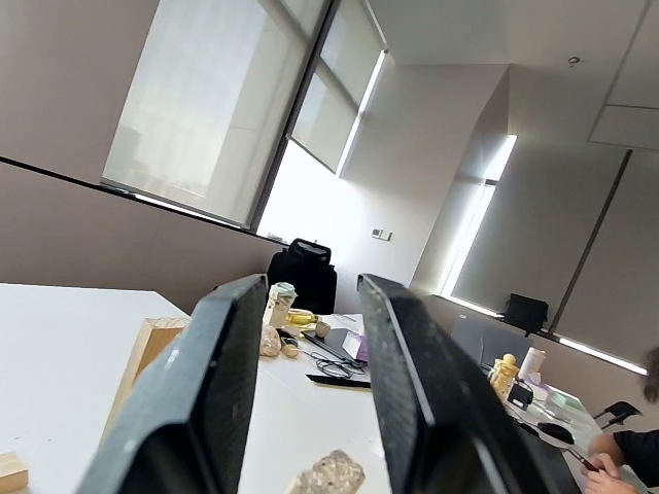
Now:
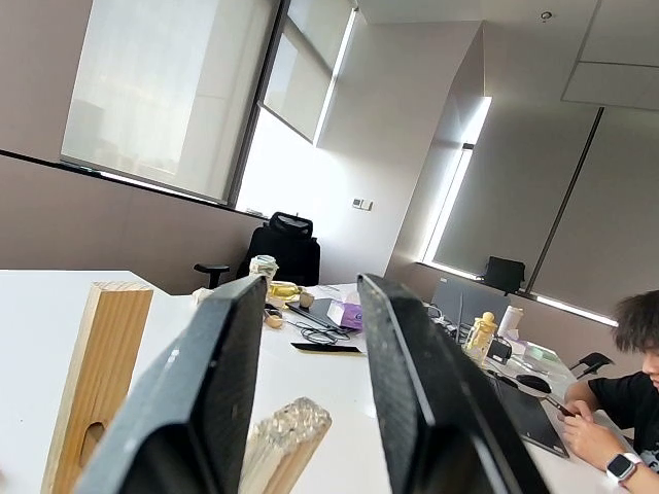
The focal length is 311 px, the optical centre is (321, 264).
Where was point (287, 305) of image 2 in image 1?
[303, 333]
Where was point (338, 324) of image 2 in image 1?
[353, 357]
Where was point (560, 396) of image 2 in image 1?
[584, 449]
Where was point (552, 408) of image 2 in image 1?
[574, 460]
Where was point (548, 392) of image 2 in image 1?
[571, 443]
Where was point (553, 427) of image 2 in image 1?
[574, 480]
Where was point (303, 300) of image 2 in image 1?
[319, 329]
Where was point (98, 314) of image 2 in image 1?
[147, 349]
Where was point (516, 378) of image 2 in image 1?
[537, 425]
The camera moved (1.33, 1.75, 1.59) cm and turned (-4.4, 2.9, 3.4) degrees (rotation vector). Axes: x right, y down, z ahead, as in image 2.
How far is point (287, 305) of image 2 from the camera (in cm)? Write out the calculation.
Same point in image 1: (303, 333)
Lens distortion: small
Without the rotation = (303, 333) rotated by (4.4, -2.9, -3.4) degrees = (291, 310)
Disparity in y = 310 - 305 = 5 px, too small to triangulate
Depth by eye: about 99.2 cm
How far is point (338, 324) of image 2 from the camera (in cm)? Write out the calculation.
Same point in image 1: (353, 357)
Lens distortion: small
Without the rotation = (353, 357) rotated by (4.4, -2.9, -3.4) degrees = (341, 330)
Disparity in y = 330 - 324 = 6 px, too small to triangulate
Depth by eye: about 94.4 cm
